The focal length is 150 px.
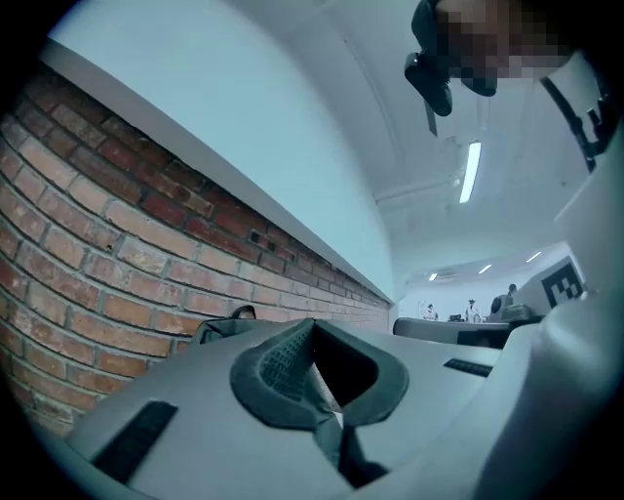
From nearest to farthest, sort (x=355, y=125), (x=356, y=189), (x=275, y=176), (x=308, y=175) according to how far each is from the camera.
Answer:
(x=275, y=176) → (x=308, y=175) → (x=356, y=189) → (x=355, y=125)

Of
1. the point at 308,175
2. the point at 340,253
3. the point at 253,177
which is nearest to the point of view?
the point at 253,177

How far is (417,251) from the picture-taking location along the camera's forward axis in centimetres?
277.9

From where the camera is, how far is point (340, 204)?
0.78 meters

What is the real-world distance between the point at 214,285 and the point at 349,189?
98.3cm

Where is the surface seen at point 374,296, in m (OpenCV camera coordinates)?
(0.776, 0.595, 1.723)

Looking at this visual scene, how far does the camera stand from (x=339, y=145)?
40.57 inches

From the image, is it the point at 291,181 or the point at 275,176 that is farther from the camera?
the point at 291,181

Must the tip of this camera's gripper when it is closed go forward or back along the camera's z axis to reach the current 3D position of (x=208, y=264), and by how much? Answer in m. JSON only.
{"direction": "forward", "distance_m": 0.220}

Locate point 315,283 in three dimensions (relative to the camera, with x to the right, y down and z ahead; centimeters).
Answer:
(1.2, 16.9, 70.6)

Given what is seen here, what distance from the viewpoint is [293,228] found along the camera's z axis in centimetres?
49.3

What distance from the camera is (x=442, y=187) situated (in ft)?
5.21

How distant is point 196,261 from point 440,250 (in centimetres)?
368.7

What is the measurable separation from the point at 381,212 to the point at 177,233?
9.421 feet

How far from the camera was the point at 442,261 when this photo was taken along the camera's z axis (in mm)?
2458

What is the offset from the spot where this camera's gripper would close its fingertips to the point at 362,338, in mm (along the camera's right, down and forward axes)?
(20, -2, -35)

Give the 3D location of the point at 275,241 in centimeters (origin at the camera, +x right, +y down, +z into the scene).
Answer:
(-13.9, -2.7, 53.4)

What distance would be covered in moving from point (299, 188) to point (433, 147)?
87.30 inches

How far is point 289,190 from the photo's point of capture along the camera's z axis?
16.71 inches

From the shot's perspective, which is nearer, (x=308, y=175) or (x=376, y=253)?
(x=308, y=175)

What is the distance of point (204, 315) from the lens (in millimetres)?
295

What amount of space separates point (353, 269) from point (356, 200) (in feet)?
1.91

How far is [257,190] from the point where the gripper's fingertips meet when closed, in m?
0.34

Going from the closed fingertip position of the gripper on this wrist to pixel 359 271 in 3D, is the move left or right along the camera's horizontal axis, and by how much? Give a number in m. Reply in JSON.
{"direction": "right", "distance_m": 0.276}

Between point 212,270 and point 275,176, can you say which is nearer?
point 212,270

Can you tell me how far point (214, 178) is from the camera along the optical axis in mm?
306

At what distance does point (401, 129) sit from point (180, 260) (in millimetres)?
2255
